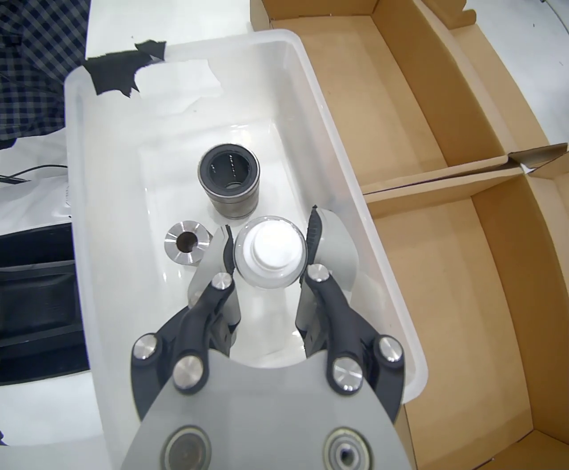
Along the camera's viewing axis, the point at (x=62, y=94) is 15.7 inches out.
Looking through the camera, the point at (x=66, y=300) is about 18.4 inches away.
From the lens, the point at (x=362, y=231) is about 5.9 inches away.
